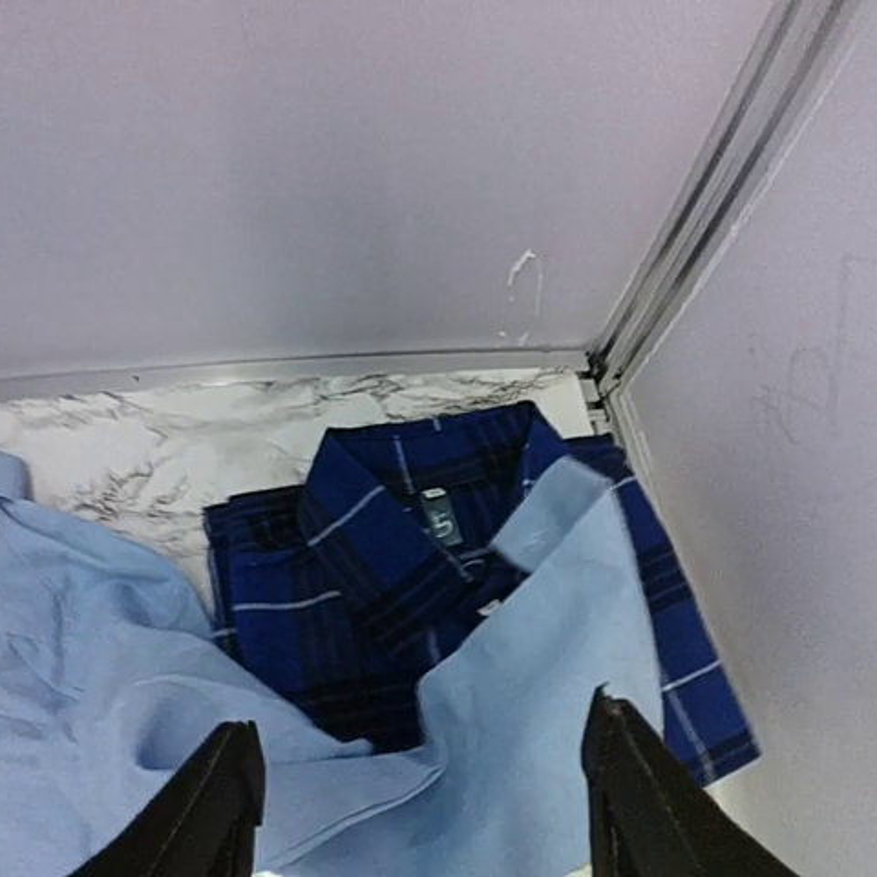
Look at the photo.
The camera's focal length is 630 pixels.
In the pointing direction, the distance still to close between the jaws and the folded dark navy plaid shirt @ (x=382, y=550) is 19.5 centimetres.
I need to move sideways to line up with the folded dark navy plaid shirt @ (x=382, y=550), and the move is 1.0 centimetres to the left.
